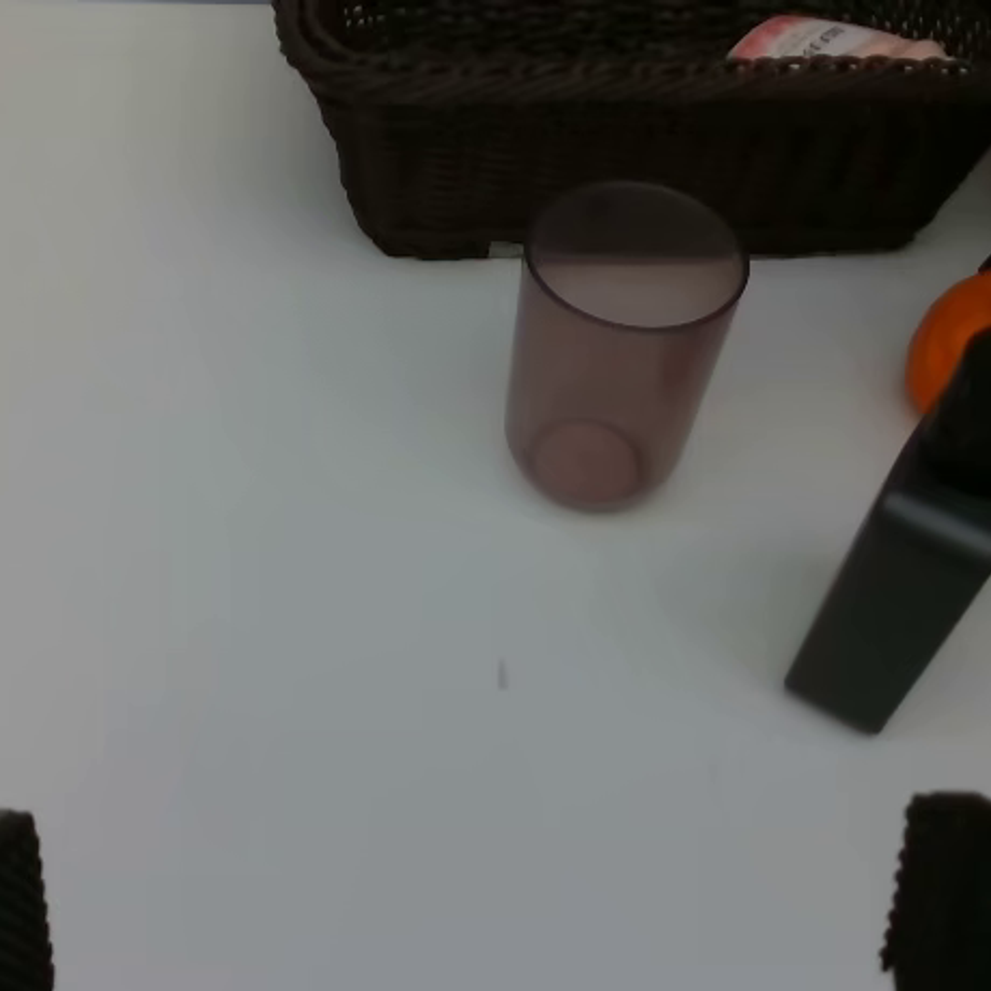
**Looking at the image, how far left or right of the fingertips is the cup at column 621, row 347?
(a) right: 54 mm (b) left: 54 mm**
a

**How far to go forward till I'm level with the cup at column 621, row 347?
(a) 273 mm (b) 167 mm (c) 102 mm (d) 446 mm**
a

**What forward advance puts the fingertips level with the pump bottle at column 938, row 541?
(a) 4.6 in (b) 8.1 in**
b

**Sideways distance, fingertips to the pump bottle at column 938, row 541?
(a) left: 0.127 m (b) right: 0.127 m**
b

